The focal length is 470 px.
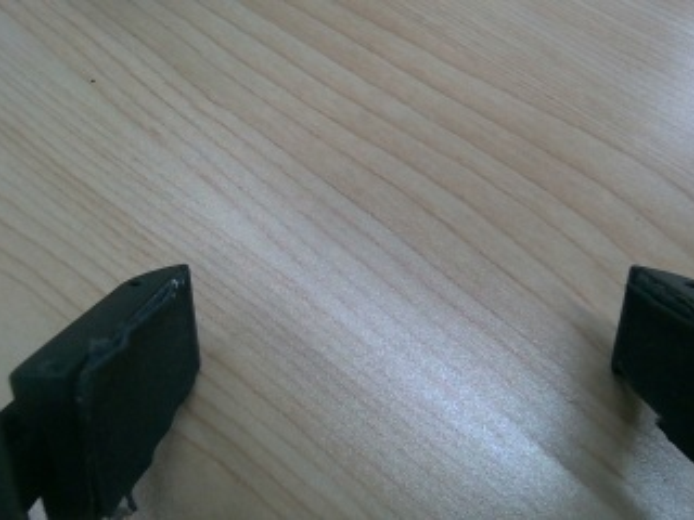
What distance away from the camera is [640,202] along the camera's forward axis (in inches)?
4.56

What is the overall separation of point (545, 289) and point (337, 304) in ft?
0.156

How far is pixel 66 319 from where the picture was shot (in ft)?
0.351

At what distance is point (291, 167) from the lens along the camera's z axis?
0.124 metres

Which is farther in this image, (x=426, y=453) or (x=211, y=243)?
(x=211, y=243)

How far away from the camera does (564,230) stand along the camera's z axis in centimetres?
11.3

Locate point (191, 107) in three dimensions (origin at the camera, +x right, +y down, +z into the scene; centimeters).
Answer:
(-4.4, -4.4, 13.6)

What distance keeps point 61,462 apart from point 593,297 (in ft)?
0.337

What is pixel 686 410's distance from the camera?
6.9 cm

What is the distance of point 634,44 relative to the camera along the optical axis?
0.142m

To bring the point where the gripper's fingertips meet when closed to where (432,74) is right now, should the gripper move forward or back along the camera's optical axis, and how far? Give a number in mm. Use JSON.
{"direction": "forward", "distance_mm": 27}

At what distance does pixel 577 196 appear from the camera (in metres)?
0.117

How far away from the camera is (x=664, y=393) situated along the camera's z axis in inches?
2.89

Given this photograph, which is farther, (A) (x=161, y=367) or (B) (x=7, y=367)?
(B) (x=7, y=367)

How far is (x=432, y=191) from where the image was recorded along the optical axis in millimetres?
119

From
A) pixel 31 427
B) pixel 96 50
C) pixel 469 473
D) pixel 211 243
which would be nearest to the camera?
pixel 31 427

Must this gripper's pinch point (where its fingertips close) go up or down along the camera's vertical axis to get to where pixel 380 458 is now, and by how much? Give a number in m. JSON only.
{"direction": "down", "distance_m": 0.032}

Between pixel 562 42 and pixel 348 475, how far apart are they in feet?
0.456

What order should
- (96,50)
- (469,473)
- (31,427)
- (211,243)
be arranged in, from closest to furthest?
1. (31,427)
2. (469,473)
3. (211,243)
4. (96,50)

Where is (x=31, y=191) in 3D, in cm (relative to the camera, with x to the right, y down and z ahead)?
(-8.1, -1.8, 12.4)

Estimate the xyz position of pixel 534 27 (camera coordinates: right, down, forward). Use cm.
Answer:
(6.0, -7.4, 14.7)

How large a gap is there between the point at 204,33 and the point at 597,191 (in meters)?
0.126

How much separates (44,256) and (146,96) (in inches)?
2.14

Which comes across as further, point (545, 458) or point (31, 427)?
point (545, 458)

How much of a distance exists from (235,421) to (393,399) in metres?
0.032

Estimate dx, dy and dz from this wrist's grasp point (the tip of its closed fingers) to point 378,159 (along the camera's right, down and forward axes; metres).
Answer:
(-0.004, -0.033, 0.013)

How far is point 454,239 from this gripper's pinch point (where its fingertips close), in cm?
1.7
